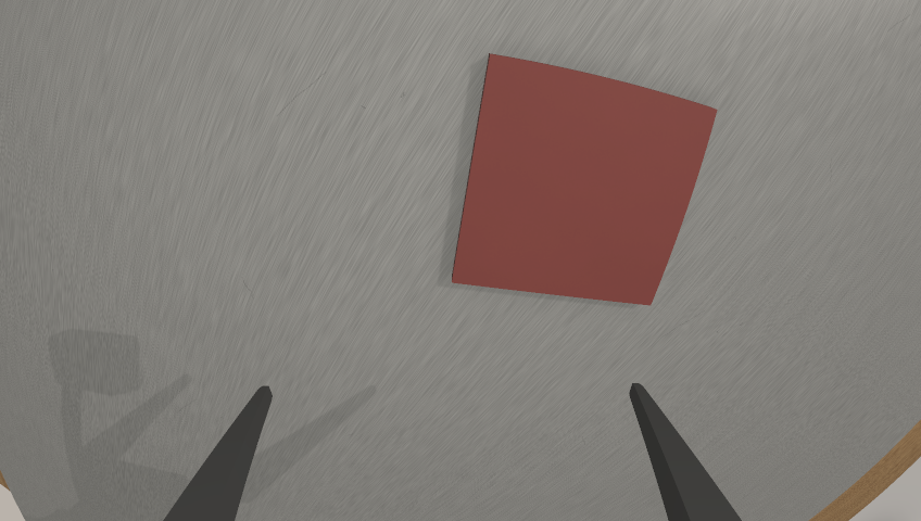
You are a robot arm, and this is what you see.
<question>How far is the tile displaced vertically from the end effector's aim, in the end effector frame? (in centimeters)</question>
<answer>3.0cm up</answer>
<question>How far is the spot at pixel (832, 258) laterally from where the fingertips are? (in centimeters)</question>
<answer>19.8cm right</answer>
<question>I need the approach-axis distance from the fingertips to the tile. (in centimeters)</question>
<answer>about 7.2cm</answer>
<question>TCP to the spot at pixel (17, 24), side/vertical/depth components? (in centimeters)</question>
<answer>20.0cm left, 12.0cm up, 8.1cm forward</answer>
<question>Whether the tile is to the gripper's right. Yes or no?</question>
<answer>yes</answer>
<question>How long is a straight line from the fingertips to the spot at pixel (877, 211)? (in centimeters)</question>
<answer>about 23.9cm</answer>
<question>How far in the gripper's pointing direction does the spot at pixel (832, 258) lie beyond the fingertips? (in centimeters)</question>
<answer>about 7.7cm</answer>
